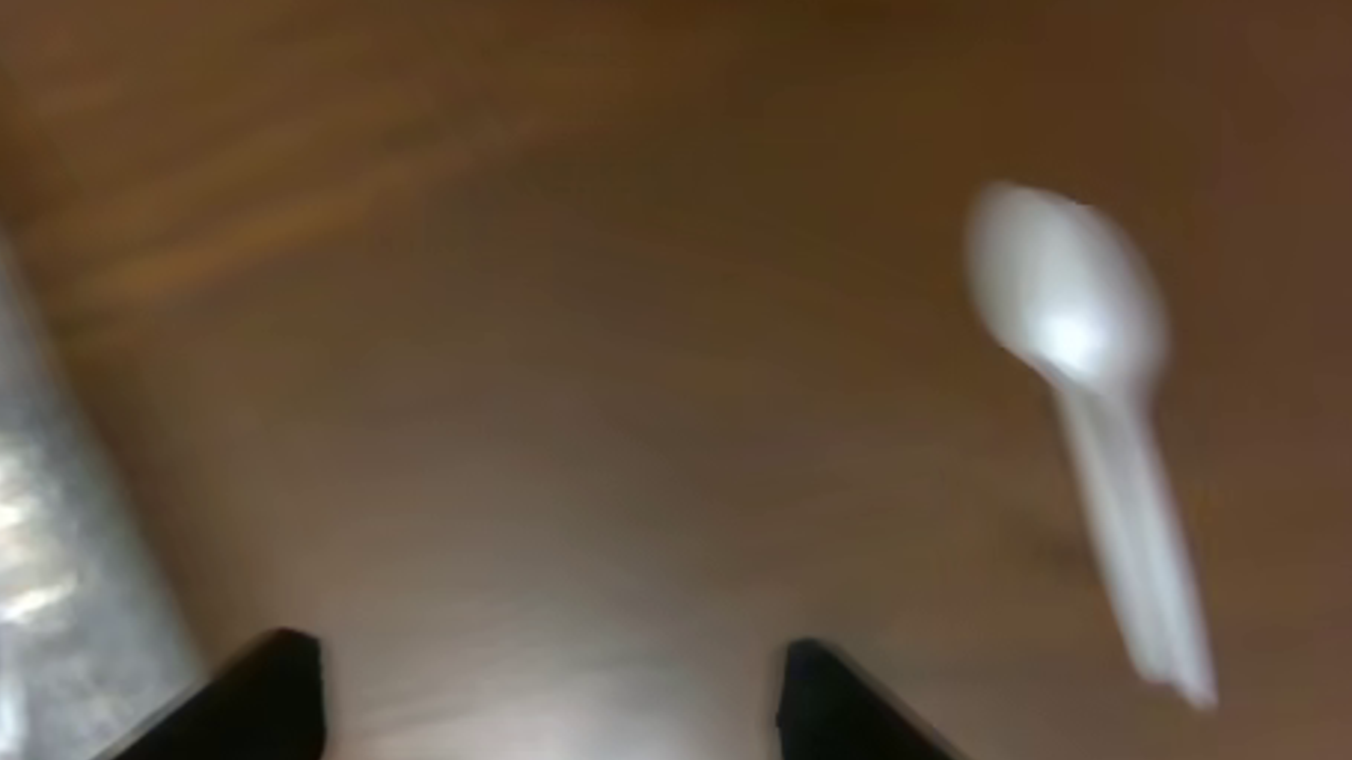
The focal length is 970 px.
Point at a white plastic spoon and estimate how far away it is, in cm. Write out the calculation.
Pixel: (1059, 274)
Edge pixels: (1018, 187), (1199, 604)
Apparent size = √((1199 - 1018)² + (604 - 187)²) = 455 px
True size ≈ 14.9 cm
Depth = focal length · true size / apparent size = 970 · 14.9 / 455 = 31.8 cm
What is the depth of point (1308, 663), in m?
0.312
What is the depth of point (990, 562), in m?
0.317
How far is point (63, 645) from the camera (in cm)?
33.3
